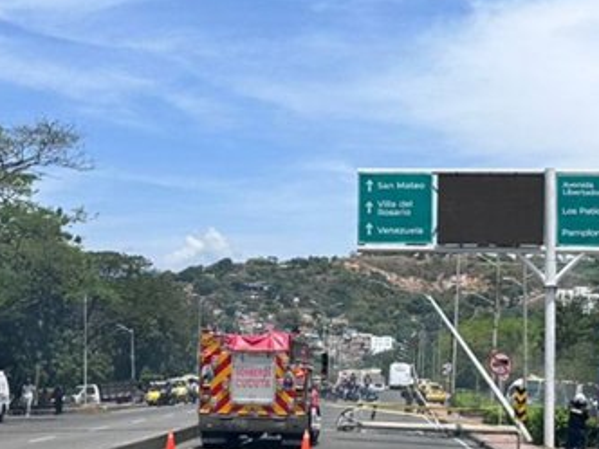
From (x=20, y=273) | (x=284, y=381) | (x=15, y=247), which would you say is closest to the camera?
(x=284, y=381)

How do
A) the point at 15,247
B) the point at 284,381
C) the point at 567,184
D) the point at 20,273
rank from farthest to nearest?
the point at 20,273 → the point at 15,247 → the point at 567,184 → the point at 284,381

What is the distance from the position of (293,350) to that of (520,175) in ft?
33.1

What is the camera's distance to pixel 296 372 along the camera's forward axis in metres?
36.0

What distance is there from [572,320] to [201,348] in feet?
91.8

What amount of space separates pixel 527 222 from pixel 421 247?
3053mm

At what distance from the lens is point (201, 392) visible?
1413 inches

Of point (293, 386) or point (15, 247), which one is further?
point (15, 247)

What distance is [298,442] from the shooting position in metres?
38.8

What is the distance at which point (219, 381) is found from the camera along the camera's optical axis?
35.6m

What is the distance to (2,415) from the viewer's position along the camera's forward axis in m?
61.7

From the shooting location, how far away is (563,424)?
4675cm

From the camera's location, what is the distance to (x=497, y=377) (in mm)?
49436

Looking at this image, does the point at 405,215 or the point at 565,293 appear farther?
the point at 565,293

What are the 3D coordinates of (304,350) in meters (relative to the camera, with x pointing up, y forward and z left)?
(-3.12, 37.09, -0.11)

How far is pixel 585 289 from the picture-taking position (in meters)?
71.2

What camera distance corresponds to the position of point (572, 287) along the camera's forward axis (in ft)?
230

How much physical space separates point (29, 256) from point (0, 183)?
35.1 ft

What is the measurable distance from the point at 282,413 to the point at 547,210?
36.0 feet

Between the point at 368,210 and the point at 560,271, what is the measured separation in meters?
5.65

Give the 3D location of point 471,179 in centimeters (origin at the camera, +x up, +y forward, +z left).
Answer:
(129, 4290, -489)

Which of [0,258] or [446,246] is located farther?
[0,258]

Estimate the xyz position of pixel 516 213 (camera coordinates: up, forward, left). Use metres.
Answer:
(0.31, 42.62, -6.11)
